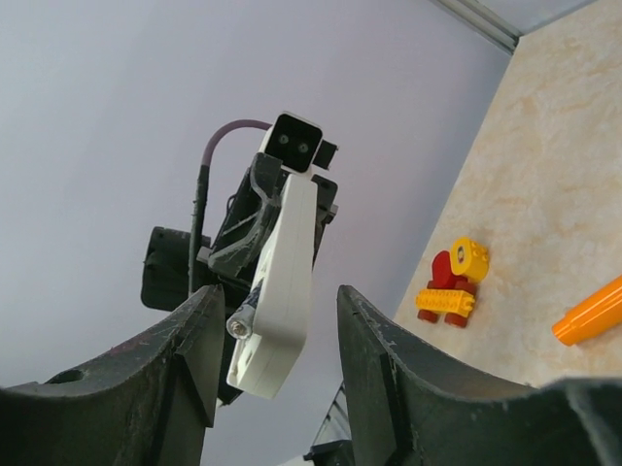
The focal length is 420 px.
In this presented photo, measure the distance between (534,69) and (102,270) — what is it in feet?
2.557

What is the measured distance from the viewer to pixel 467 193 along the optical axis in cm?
71.7

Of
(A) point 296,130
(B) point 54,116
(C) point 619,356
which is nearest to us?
(A) point 296,130

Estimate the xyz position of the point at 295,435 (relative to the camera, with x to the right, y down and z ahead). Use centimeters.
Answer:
(-2.9, 38.1, 78.4)

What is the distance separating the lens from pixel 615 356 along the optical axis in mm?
395

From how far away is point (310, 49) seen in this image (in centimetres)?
73.7

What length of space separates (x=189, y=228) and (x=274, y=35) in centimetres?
36.2

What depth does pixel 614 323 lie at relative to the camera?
0.396 meters

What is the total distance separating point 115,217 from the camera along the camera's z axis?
66.7 centimetres

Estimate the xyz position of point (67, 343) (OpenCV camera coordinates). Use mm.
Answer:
(-397, 180, 660)

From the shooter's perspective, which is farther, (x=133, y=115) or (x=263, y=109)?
(x=263, y=109)

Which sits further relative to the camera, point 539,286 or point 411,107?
point 411,107

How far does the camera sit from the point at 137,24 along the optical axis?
2.155 ft

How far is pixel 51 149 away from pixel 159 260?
1.384ft

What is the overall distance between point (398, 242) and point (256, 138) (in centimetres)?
33.0

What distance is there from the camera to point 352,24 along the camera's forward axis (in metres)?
0.755

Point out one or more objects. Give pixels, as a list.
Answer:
- purple cable [213, 146]

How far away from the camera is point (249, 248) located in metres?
0.245
